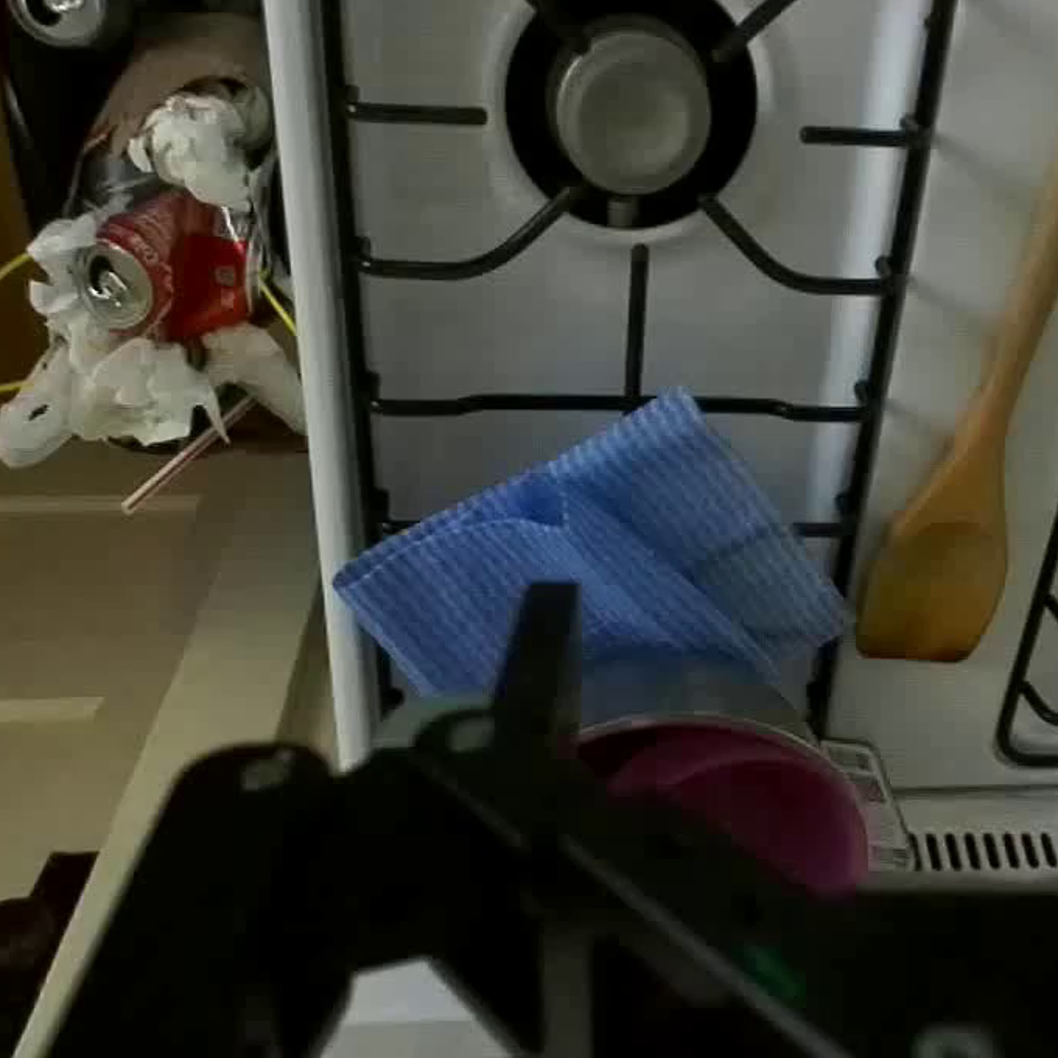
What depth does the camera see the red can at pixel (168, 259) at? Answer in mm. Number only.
666
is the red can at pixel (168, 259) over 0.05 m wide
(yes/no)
Yes
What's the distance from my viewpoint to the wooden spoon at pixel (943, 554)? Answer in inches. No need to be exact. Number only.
21
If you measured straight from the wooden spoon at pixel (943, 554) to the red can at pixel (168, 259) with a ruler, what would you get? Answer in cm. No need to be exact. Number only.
47
